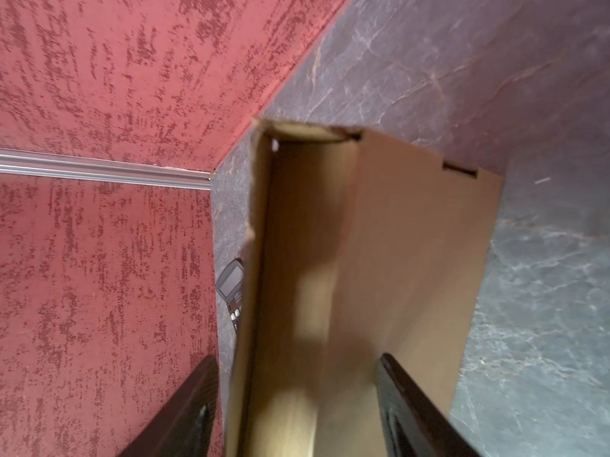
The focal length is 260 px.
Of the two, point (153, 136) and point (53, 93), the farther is point (153, 136).
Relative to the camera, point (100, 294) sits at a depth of 0.519 m.
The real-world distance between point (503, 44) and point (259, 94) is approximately 0.340 m.
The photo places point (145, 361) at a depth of 0.545 m.
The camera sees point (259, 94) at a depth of 0.417 m.
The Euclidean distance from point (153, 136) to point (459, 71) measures 0.511 m.
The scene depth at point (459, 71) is 0.177 m.
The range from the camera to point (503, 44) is 0.158 m.
